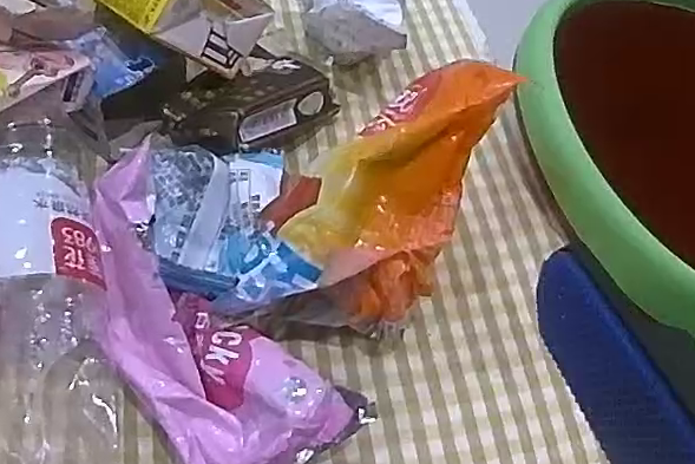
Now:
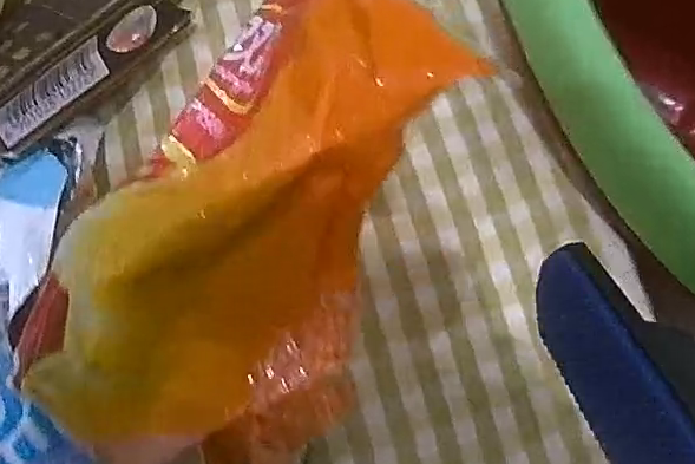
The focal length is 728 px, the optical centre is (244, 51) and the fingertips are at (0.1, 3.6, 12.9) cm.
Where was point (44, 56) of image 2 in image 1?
[272, 97]
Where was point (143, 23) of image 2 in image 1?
[316, 102]
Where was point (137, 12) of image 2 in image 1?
[315, 94]
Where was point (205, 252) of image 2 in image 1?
[401, 157]
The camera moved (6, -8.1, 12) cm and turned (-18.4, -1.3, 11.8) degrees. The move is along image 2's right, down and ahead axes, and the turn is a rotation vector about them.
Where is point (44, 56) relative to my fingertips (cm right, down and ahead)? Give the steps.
Same point in image 1: (272, 97)
Lens distortion: small
Without the rotation = (272, 97) rotated by (18.4, 1.3, -11.8) degrees = (274, -148)
Parallax in x = 274 - 44 = 230 px
Pixels from centre = 274 - 244 = 30 px
Depth = (focal length * move right - pixels from centre * move ahead) / parallax = (728 * 6 - 30 * 12) / 230 = (4368 - 360) / 230 = 4008 / 230 = 17.4 cm
Right of the camera = (x - centre x) * depth / focal length = (44 - 244) * 17.4 / 728 = -4.8 cm
Down from the camera = (y - centre y) * depth / focal length = (56 - 51) * 17.4 / 728 = 0.1 cm
From the fingertips = (right, down, depth) - fingertips = (-4.8, 0.1, 17.4) - (0.1, 3.6, 12.9) = (-4.9, -3.5, 4.5) cm
Would the fingertips close on that exact spot? no
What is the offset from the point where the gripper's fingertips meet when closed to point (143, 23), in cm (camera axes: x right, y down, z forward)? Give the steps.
Same point in image 1: (316, 102)
Lens distortion: small
Without the rotation = (316, 102) rotated by (18.4, 1.3, -11.8) degrees = (320, -153)
Parallax in x = 320 - 143 = 177 px
Pixels from centre = 320 - 244 = 76 px
Depth = (focal length * move right - pixels from centre * move ahead) / parallax = (728 * 6 - 76 * 12) / 177 = (4368 - 912) / 177 = 3456 / 177 = 19.5 cm
Right of the camera = (x - centre x) * depth / focal length = (143 - 244) * 19.5 / 728 = -2.7 cm
Down from the camera = (y - centre y) * depth / focal length = (23 - 51) * 19.5 / 728 = -0.8 cm
From the fingertips = (right, down, depth) - fingertips = (-2.7, -0.8, 19.5) - (0.1, 3.6, 12.9) = (-2.8, -4.4, 6.6) cm
Would the fingertips close on that exact spot? no
